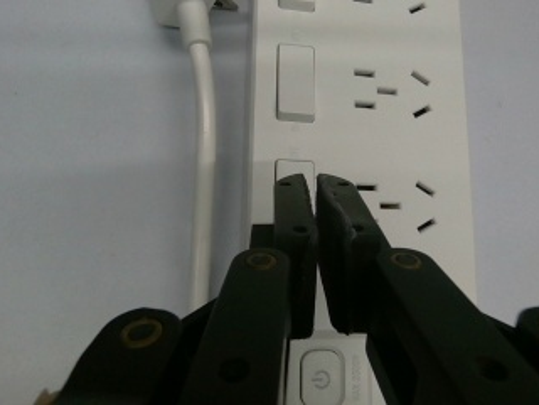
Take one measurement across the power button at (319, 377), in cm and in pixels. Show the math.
True size ≈ 1.3 cm
Edge pixels: (302, 377), (342, 377)
Apparent size = 342 − 302 = 40 px
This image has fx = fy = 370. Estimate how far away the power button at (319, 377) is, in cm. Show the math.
Depth = focal length × true size / apparent size = 370 × 1.3 / 40 = 12.0 cm
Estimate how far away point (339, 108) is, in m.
0.134
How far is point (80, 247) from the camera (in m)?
0.136
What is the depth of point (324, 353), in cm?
11.9
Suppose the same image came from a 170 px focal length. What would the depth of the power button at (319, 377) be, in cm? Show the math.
Depth = focal length × true size / apparent size = 170 × 1.3 / 40 = 5.5 cm
